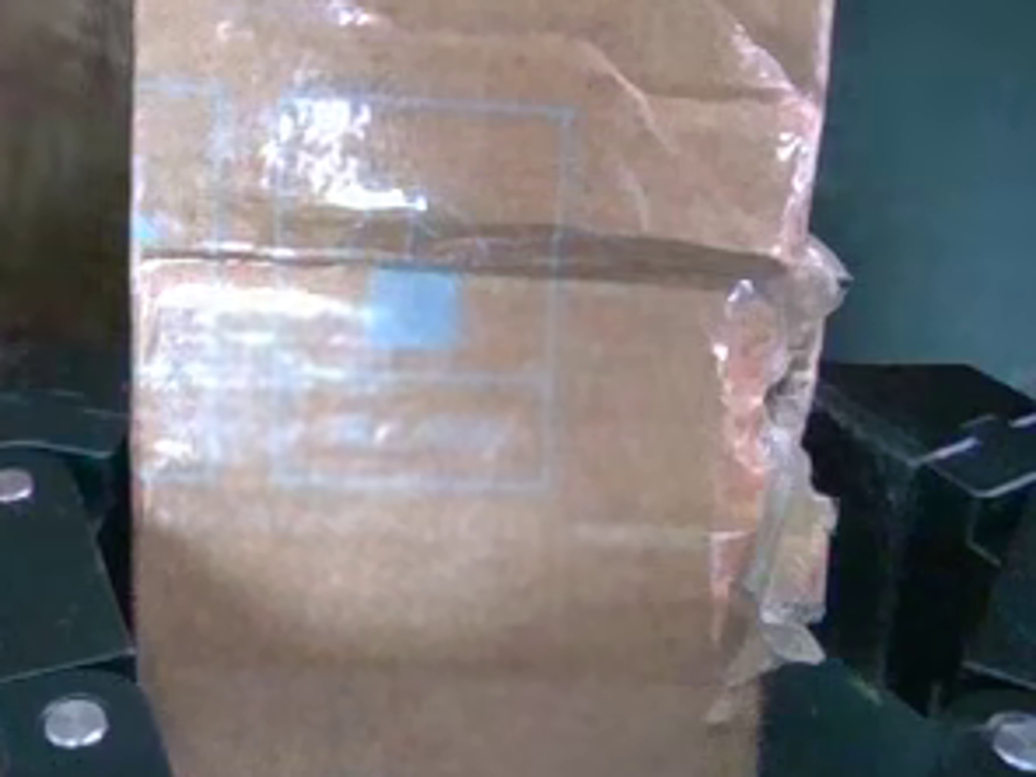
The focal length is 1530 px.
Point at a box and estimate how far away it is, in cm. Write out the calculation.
Location: (484, 12)
Endpoints: (136, 379), (797, 413)
Apparent size = sqrt((797 - 136)^2 + (413 - 379)^2) = 662 px
Physical size: about 5.6 cm
Depth = focal length * physical size / apparent size = 1530 * 5.6 / 662 = 12.9 cm
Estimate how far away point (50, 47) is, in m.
0.195
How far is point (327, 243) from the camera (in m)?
0.126
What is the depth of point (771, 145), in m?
0.125
